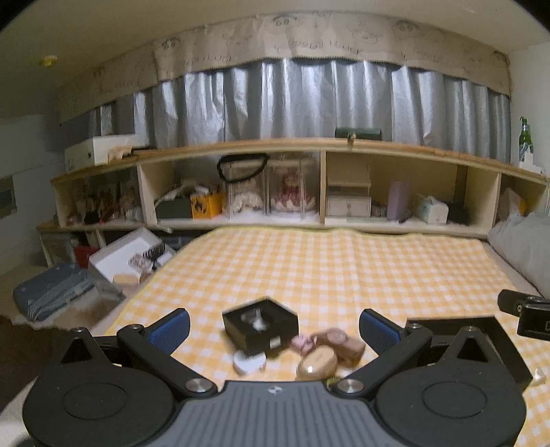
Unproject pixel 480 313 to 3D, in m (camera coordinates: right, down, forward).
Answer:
(0.476, 0.145, 0.436)

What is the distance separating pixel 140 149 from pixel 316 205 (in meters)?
0.785

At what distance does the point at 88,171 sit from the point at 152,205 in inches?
14.44

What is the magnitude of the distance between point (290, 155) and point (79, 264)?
4.111 feet

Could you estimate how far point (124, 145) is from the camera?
941mm

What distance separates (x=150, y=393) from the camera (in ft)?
0.172

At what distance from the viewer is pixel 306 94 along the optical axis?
3.118 ft

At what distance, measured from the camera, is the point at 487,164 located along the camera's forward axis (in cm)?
63.9

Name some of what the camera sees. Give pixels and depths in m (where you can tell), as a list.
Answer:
- white heart-shaped case (249, 363): 0.377 m
- small black box (260, 326)
- yellow checked cloth (327, 268): 0.651 m
- brown-pink case (340, 340): 0.383 m
- long wooden shelf (309, 193): 0.883 m
- white open box (127, 258): 0.831 m

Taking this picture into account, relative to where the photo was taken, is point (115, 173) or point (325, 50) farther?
point (115, 173)

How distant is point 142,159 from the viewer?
2.808 ft

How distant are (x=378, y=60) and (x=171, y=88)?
98.9cm

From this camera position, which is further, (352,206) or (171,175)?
(171,175)

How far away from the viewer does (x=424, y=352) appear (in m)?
0.081

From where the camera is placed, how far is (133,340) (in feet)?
0.262

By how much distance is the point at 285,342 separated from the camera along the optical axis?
41.5cm

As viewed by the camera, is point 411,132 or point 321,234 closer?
point 321,234

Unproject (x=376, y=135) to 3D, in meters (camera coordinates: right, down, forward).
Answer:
(0.357, -0.402, 0.779)
